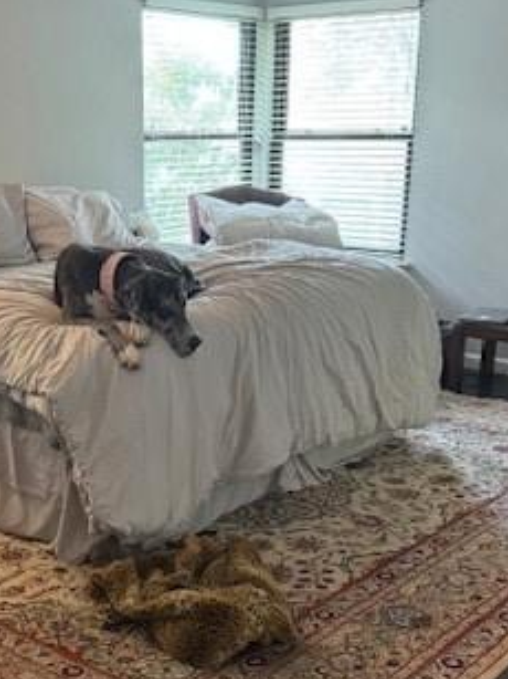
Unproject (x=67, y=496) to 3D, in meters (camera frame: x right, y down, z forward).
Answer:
(-0.60, 0.50, 3.10)

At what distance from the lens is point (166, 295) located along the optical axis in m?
3.14

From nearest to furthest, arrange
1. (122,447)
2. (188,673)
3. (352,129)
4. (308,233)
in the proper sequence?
(188,673)
(122,447)
(308,233)
(352,129)

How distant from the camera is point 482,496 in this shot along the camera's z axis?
3.79 meters

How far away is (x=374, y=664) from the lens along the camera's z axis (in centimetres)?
255

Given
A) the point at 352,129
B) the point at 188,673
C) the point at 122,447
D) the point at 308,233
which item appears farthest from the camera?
the point at 352,129

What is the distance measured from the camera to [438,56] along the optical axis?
601 centimetres

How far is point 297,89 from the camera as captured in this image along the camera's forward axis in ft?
22.1

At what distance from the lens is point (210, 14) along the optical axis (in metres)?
6.35

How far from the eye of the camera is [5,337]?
3149mm

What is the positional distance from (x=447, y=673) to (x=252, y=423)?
1.15 meters

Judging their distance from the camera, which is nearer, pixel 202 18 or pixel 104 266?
pixel 104 266

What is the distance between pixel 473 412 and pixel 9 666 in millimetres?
3078

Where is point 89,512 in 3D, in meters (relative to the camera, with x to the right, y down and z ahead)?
(-0.50, 0.52, 2.91)

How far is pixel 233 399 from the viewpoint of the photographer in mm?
3335

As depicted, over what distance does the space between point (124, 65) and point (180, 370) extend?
321cm

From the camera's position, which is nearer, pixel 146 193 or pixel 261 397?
pixel 261 397

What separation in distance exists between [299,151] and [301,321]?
3380 mm

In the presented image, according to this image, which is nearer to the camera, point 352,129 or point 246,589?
point 246,589

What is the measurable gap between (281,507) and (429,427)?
1.28 m

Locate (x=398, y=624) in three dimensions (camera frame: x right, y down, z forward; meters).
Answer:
(0.42, 0.82, 2.77)

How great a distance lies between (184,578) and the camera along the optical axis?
110 inches

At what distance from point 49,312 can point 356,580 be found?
136 cm
